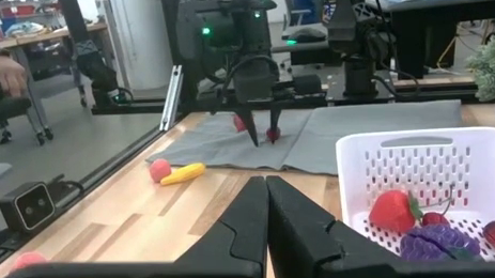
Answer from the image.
1. Would you need to add to the red strawberry at pixel (391, 216)'s x-coordinate to reach the centre's x?
1: no
2: yes
1: no
2. Which side should I shove the red strawberry at pixel (391, 216) from, right or left, so it slides out of the frame across the closer side edge?
1: left
2: right
1: left
